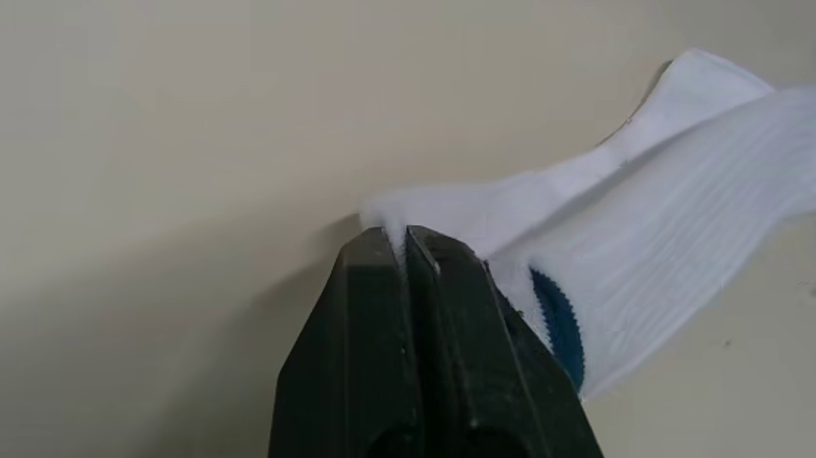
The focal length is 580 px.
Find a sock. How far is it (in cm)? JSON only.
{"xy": [644, 293], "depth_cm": 12.3}
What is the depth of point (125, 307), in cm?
10.7
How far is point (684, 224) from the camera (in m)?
0.14
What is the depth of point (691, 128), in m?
0.18
